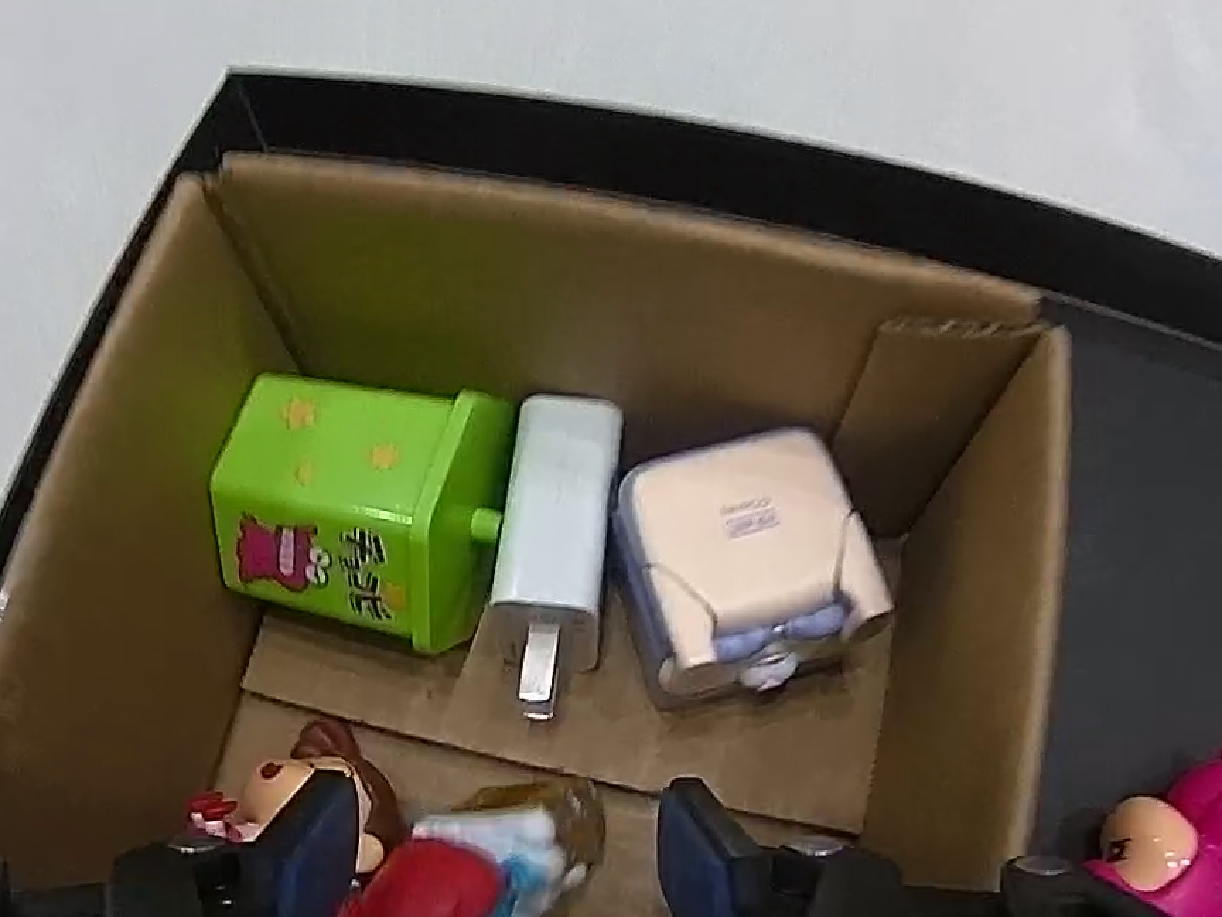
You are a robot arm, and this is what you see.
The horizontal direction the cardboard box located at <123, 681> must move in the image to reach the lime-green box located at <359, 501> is right.
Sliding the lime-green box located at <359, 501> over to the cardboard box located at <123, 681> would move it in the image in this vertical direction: down.
